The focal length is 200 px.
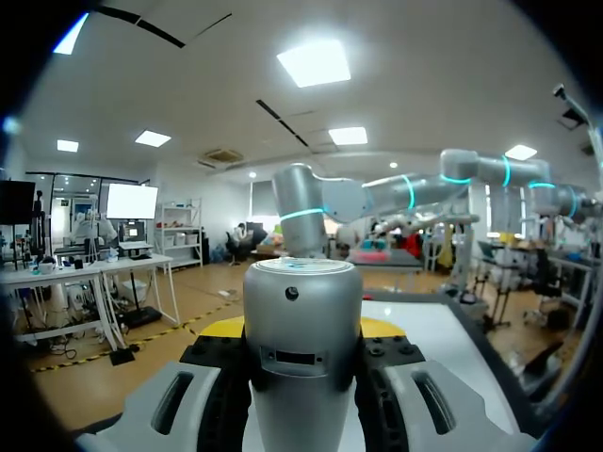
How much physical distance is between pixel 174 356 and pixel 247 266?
3.73m

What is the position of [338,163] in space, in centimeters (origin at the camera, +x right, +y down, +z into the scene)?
(75.1, -159.8, 437.1)

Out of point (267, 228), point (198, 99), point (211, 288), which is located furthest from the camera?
point (267, 228)

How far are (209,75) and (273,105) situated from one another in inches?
39.25

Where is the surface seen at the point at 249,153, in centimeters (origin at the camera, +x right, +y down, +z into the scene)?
(-122.7, -172.2, 395.3)

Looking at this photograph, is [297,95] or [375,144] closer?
[297,95]

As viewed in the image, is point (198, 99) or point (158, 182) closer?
point (198, 99)

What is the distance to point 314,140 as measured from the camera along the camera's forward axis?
3.44 m

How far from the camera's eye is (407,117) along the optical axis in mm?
2255

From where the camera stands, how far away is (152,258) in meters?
1.51

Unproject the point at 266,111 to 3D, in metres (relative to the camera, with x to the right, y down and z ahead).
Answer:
(-0.558, -1.697, 2.388)

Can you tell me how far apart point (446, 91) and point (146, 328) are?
13.834ft

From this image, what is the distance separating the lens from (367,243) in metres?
2.03

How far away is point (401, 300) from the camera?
71.7cm

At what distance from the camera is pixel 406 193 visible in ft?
1.49

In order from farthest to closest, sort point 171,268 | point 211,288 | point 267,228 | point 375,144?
1. point 267,228
2. point 171,268
3. point 375,144
4. point 211,288

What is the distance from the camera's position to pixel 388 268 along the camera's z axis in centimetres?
152.2

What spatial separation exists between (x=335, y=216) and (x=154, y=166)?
16.847 ft

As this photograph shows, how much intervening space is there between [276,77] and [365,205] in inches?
81.46

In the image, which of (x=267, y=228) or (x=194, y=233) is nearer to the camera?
(x=194, y=233)

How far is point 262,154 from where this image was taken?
4.12 meters

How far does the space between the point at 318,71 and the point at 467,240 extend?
7.951ft

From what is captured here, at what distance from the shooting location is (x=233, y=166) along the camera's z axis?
15.438 ft
